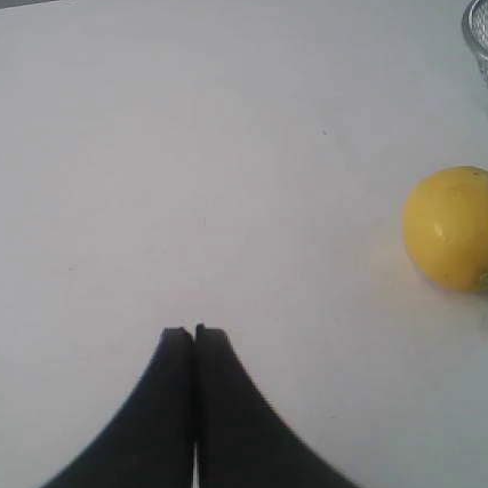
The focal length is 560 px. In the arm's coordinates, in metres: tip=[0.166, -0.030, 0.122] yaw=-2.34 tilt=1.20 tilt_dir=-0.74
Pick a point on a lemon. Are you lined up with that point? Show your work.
Lemon: pixel (465, 221)
Spot straight below the gripper: below the picture
Gap right in the picture ≈ 0.117 m
Gap up in the picture ≈ 0.120 m
Picture right, in the arm's axes = (cos(yaw), sin(yaw)) = (cos(-2.34), sin(-2.34)) = (-0.696, -0.718)
Picture up, in the arm's axes = (-sin(yaw), cos(yaw)) = (0.718, -0.696)
Move = gap right * picture right + gap up * picture up = 0.117 * (-0.696, -0.718) + 0.120 * (0.718, -0.696) = (0.005, -0.168) m
Target = tip + move = (0.166, -0.030) + (0.005, -0.168) = (0.171, -0.198) m
Length of the move = sqrt(0.005^2 + (-0.168)^2) = 0.168 m
Lined up (within 0.02 m)? 0.168 >= 0.02, so no
